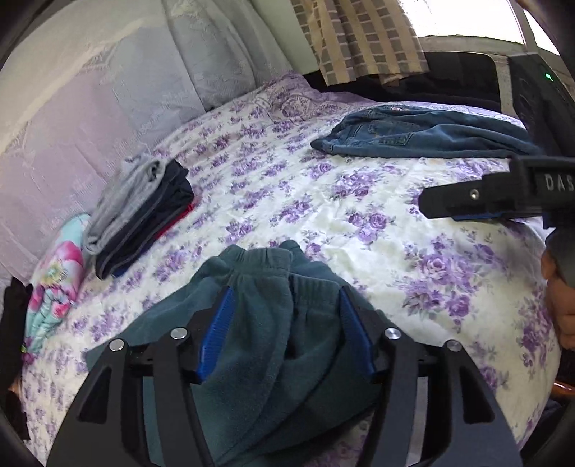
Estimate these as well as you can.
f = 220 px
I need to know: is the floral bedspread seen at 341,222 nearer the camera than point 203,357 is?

Nope.

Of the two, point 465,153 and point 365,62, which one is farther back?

point 365,62

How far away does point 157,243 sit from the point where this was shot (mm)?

360

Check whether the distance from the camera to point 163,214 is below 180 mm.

Nope.

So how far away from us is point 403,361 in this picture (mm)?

56

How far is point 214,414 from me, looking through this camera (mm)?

94

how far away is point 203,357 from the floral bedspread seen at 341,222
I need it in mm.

181

